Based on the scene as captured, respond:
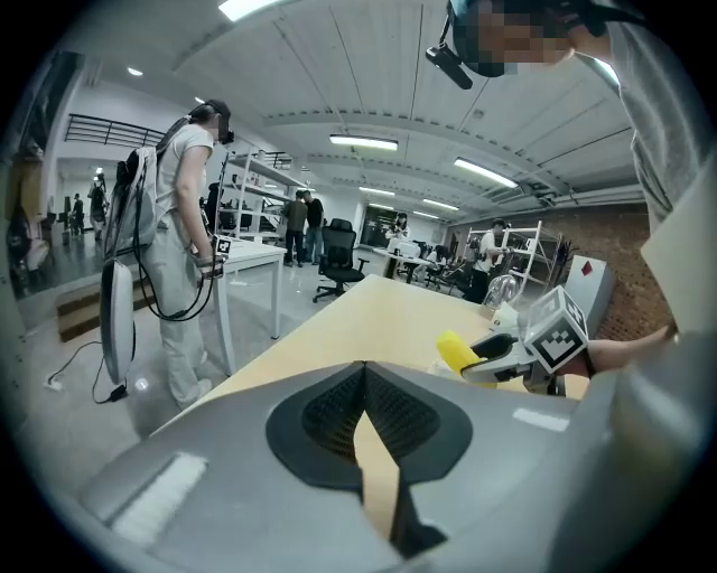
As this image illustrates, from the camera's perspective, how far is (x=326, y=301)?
228.1 cm

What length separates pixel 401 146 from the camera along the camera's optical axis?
107.18 inches

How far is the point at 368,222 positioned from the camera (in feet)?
16.612

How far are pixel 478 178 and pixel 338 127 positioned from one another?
314.9cm

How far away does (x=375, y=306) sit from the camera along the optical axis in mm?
572

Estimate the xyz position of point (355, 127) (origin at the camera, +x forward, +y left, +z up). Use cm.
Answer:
(213.6, 8.2, 247.8)

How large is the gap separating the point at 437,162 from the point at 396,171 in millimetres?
1072

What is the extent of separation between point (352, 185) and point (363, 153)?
1.468 metres

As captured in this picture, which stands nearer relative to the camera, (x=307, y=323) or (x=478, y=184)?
(x=307, y=323)

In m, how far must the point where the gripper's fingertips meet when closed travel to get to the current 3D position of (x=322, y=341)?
0.252

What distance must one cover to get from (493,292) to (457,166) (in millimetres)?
3599

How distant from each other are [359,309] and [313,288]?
223.9cm

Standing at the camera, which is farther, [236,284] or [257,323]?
[236,284]

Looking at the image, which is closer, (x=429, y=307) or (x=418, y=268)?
(x=429, y=307)

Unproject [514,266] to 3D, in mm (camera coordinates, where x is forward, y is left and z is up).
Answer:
(2665, -3059, 293)

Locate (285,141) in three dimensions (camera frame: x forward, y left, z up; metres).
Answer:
(2.935, 1.688, 3.136)

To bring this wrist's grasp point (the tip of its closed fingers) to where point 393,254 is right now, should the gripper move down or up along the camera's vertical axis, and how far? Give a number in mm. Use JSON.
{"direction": "up", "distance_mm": 477}

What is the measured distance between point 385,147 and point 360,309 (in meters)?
2.940

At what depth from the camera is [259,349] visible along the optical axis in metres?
1.183

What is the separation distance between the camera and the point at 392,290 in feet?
2.556

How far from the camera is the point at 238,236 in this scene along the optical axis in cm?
223.3

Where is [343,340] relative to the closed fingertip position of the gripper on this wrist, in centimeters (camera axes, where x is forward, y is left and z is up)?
(24.6, 4.6, -7.7)

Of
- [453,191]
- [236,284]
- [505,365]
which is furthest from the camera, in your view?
[453,191]

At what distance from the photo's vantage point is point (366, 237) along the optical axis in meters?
5.187

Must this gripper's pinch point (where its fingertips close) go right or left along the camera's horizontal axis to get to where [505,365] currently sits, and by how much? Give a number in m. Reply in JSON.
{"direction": "right", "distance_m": 0.192}

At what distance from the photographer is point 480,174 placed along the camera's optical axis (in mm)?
2781

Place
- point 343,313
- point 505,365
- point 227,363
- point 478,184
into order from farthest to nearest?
point 478,184, point 227,363, point 343,313, point 505,365
